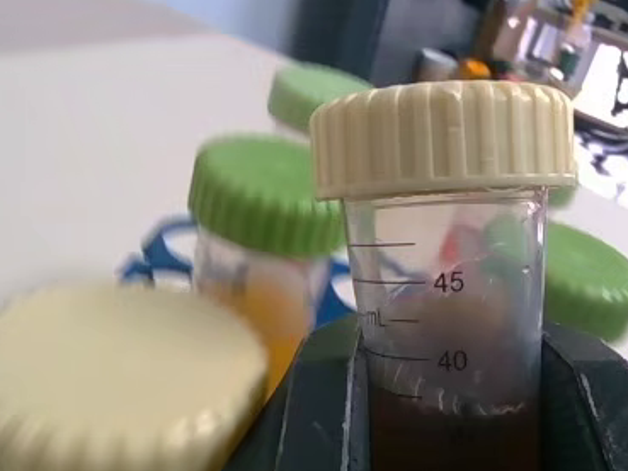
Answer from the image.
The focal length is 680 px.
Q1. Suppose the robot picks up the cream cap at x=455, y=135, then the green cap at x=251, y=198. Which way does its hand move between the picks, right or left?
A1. left

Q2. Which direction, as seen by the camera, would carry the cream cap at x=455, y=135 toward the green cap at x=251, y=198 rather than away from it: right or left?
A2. left

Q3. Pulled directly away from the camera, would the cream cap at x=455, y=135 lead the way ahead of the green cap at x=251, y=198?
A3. no

